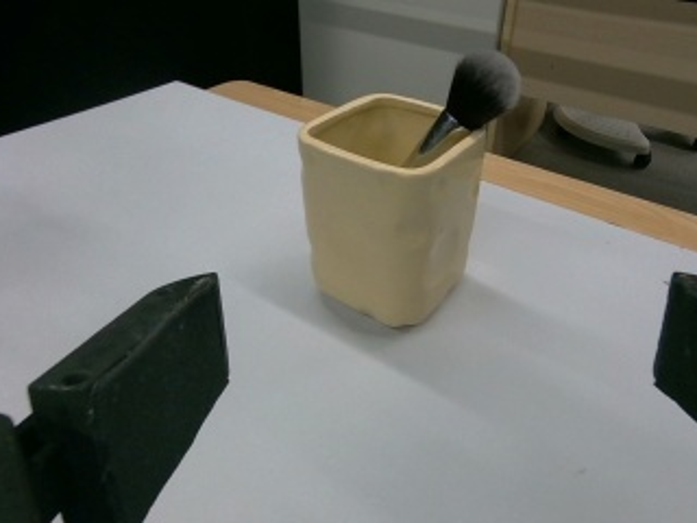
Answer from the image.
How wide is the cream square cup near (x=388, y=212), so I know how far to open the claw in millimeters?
About 99 mm

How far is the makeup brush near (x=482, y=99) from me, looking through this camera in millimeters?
About 236 mm

